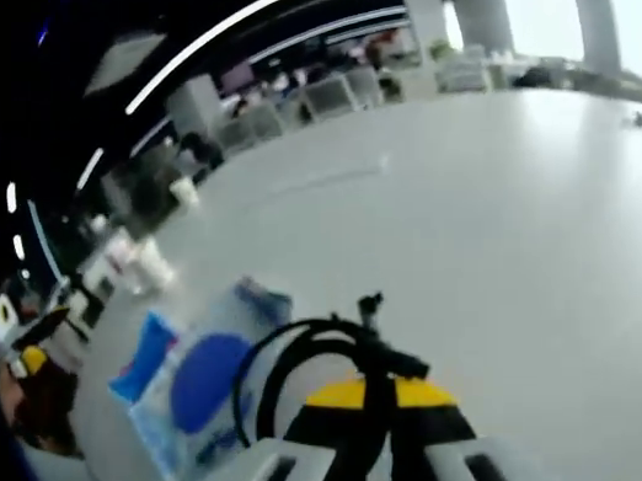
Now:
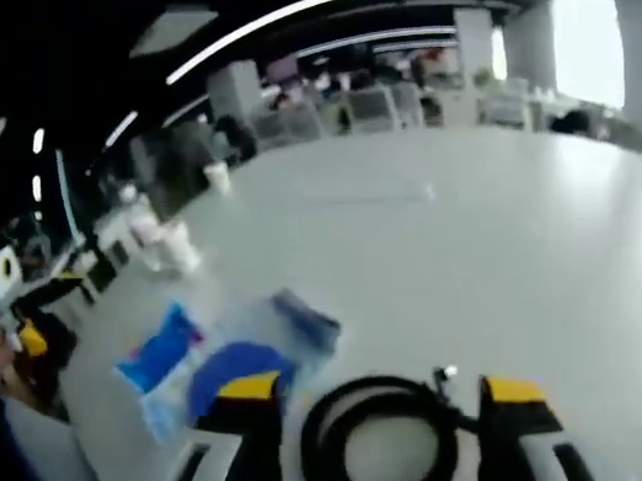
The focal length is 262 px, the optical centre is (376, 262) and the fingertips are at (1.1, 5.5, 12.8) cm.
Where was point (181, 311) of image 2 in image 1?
[156, 320]
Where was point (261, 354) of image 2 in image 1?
[229, 342]
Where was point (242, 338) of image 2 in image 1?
[212, 332]
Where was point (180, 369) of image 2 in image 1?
[161, 374]
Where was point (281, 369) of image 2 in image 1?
[245, 351]
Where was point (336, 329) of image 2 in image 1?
[287, 302]
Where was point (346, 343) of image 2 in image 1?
[301, 314]
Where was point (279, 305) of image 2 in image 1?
[242, 294]
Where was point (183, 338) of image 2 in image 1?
[161, 345]
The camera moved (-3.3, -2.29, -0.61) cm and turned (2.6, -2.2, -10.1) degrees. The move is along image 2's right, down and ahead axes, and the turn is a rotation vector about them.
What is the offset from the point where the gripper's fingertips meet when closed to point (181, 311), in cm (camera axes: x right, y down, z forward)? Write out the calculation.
Same point in image 1: (156, 320)
Lens distortion: too large to triangulate
Depth by eye: about 22.9 cm
Right of the camera: about -21.7 cm
Down from the camera: about 5.5 cm
From the fingertips = (right, down, depth) - fingertips = (-21.7, 5.5, 22.9) - (1.1, 5.5, 12.8) = (-22.8, 0.0, 10.1) cm
Between the fingers? no
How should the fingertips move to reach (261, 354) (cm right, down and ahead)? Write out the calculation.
Same point in image 1: (229, 342)
Lens distortion: too large to triangulate
Depth by eye: about 20.5 cm
Right of the camera: about -10.1 cm
Down from the camera: about 8.1 cm
From the fingertips = (right, down, depth) - fingertips = (-10.1, 8.1, 20.5) - (1.1, 5.5, 12.8) = (-11.2, 2.6, 7.7) cm
Between the fingers? no
